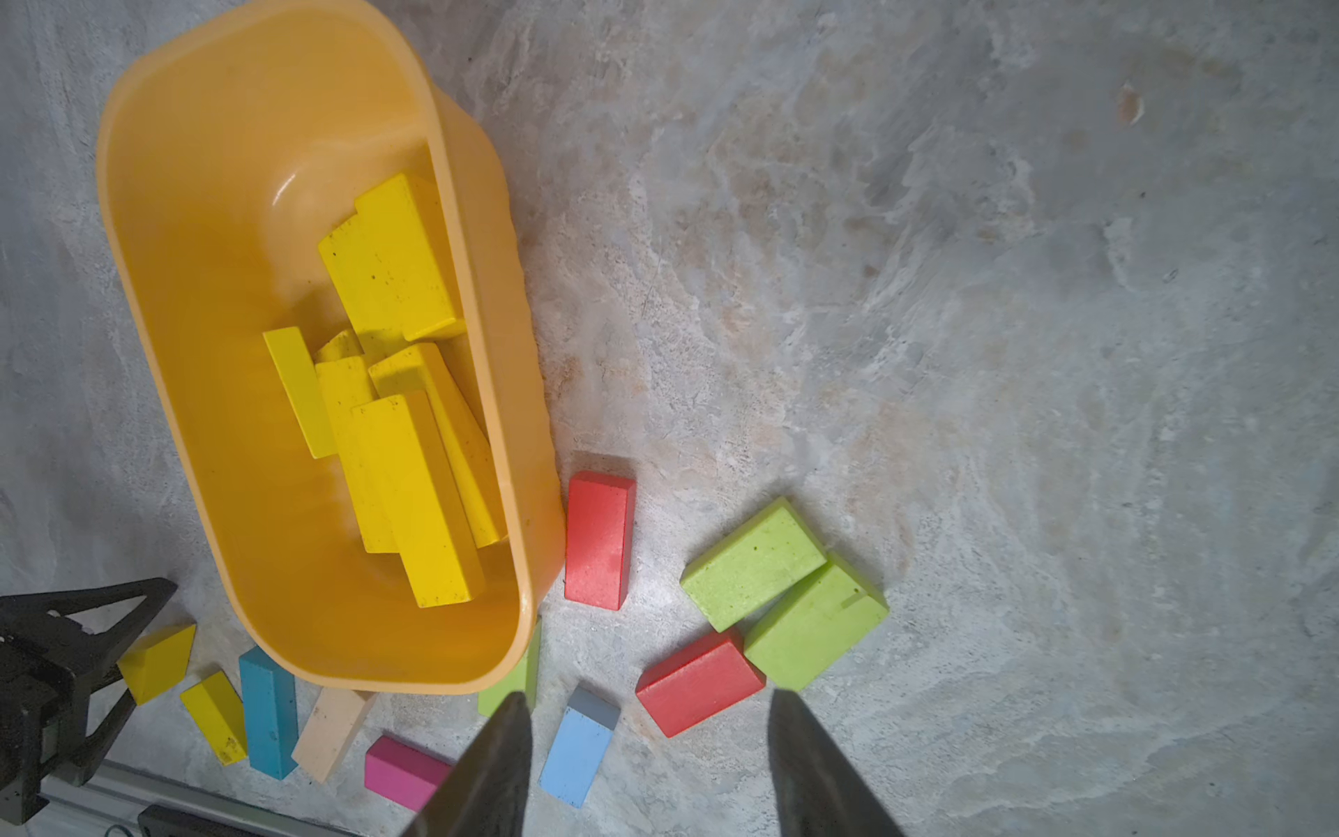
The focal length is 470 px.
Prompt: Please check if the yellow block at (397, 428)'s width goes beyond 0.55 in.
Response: Yes

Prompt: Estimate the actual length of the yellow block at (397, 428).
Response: Best guess, 3.5 in.

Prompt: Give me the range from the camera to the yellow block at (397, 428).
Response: I'd say 7.9 in.

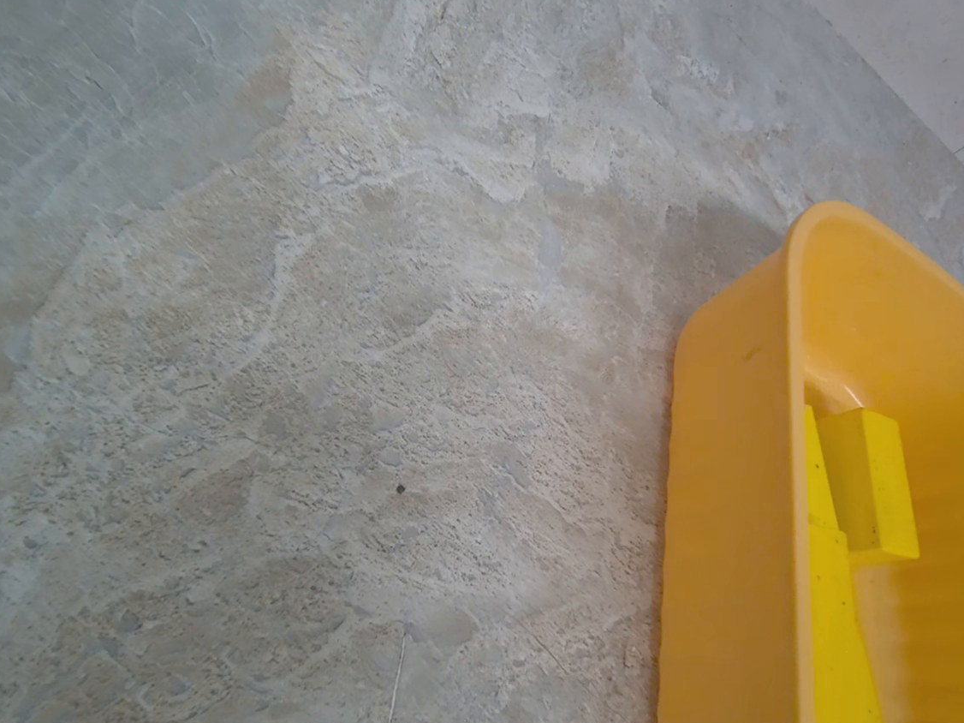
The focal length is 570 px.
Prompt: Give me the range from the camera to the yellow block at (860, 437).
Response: I'd say 9.6 in.

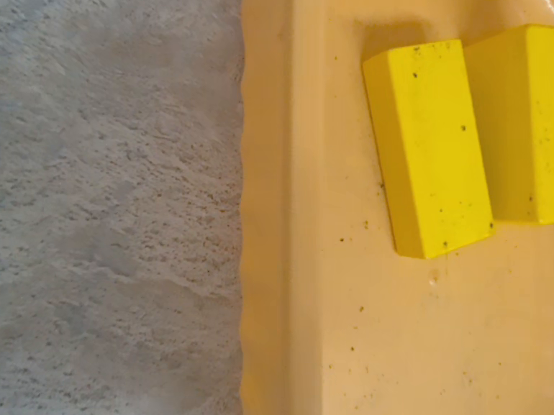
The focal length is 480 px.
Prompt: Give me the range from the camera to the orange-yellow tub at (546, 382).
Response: I'd say 7.7 in.

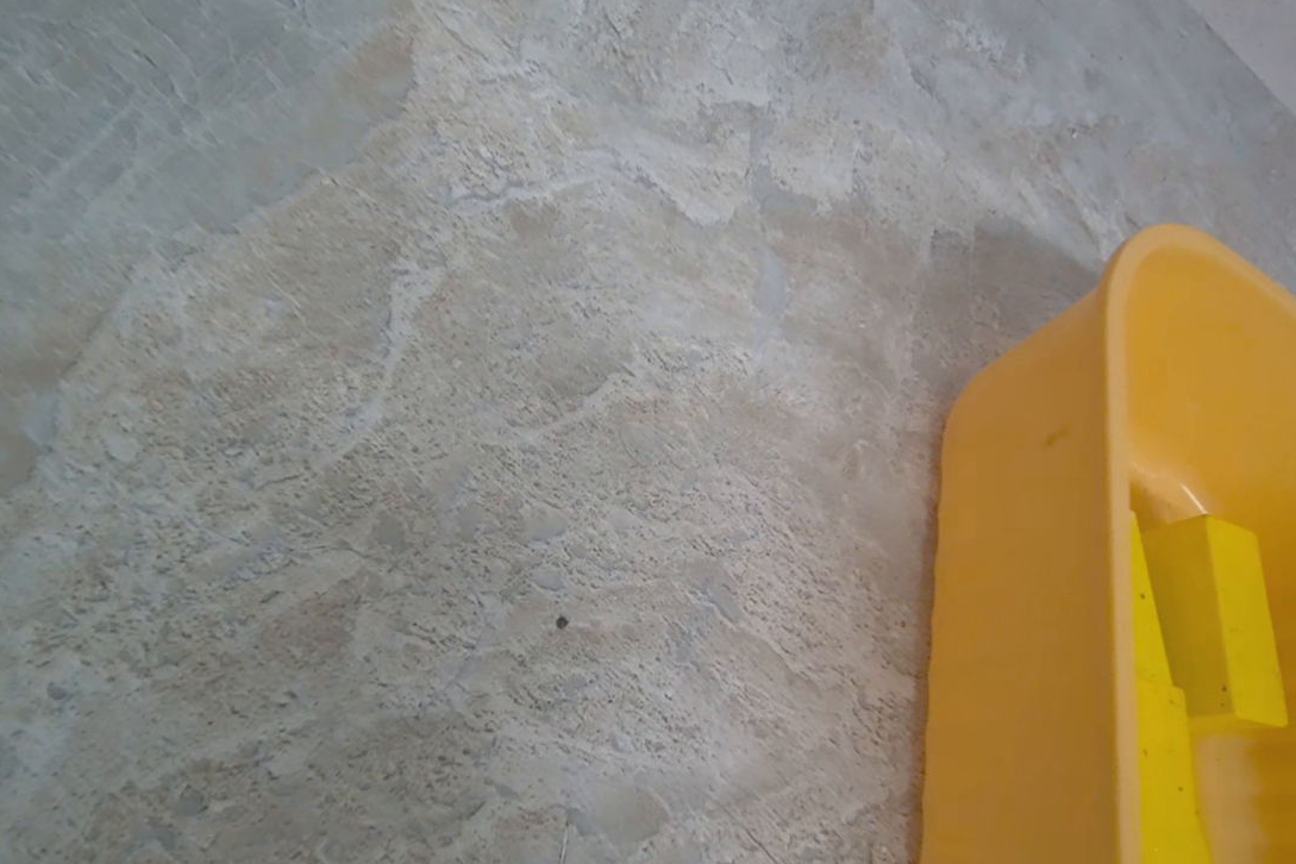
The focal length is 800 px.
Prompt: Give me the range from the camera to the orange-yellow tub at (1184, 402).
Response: I'd say 10.1 in.

